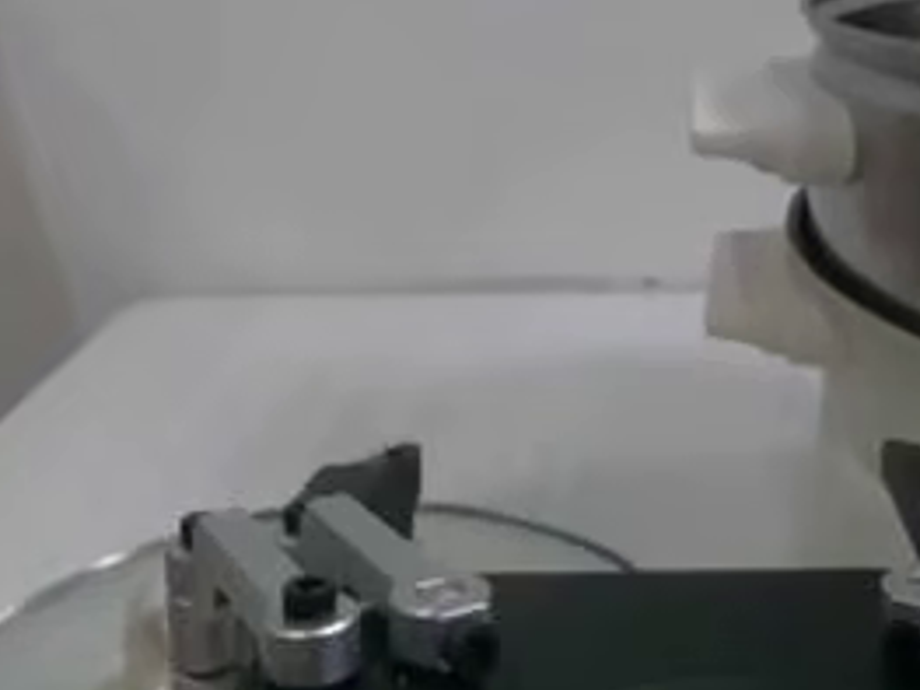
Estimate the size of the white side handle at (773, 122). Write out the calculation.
Actual size ≈ 4.4 cm
Edge pixels: (694, 122), (851, 122)
Size in the image = 851 - 694 = 157 px
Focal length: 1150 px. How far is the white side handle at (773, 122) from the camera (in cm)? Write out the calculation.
Distance from the camera = focal length · actual size / size in the image = 1150 · 4.4 / 157 = 32.2 cm
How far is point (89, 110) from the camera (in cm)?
70.5
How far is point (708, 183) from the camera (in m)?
0.708
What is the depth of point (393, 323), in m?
0.678
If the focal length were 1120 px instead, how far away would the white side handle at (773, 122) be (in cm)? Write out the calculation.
Distance from the camera = focal length · actual size / size in the image = 1120 · 4.4 / 157 = 31.4 cm
